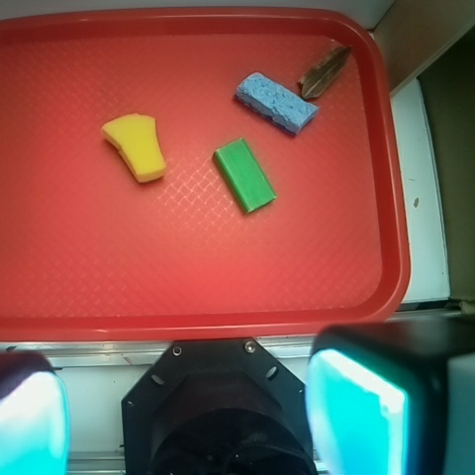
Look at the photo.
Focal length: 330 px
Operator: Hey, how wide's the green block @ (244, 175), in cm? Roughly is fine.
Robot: 3 centimeters
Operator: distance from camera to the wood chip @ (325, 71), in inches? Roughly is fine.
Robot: 12 inches
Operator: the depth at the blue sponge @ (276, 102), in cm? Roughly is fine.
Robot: 30 centimeters
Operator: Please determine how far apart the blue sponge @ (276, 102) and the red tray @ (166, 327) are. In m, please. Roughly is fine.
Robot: 0.22 meters
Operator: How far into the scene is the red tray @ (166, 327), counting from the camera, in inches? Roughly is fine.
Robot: 11 inches
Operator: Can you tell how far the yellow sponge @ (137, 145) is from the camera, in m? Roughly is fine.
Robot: 0.29 meters
